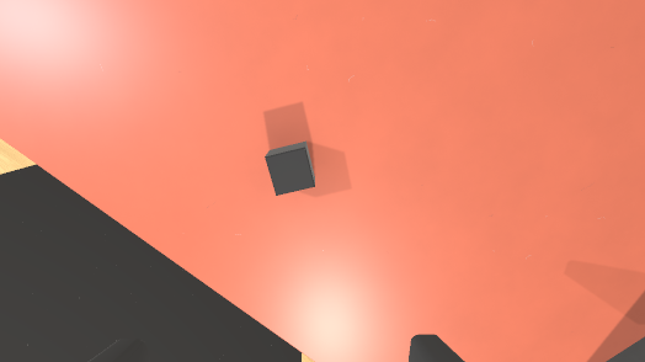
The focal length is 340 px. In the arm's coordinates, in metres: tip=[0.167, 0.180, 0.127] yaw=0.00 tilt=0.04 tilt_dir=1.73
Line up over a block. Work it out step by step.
Block: at (291, 168)
Spot straight below the gripper: (301, 174)
Gap right in the image ≈ -0.009 m
Gap up in the image ≈ 0.005 m
Image right, in the arm's axes = (cos(yaw), sin(yaw)) = (cos(0.00), sin(0.00)) = (1.000, 0.000)
Image up, in the arm's axes = (-sin(yaw), cos(yaw)) = (0.000, 1.000)
Move = gap right × image right + gap up × image up = -0.009 × (1.000, 0.000) + 0.005 × (0.000, 1.000) = (-0.009, 0.005) m
Target = tip + move = (0.167, 0.180) + (-0.009, 0.005) = (0.158, 0.185) m
Length of the move = √((-0.009)² + 0.005²) = 0.010 m
Lined up before the move (within 0.02 m)? 0.010 < 0.02, so yes
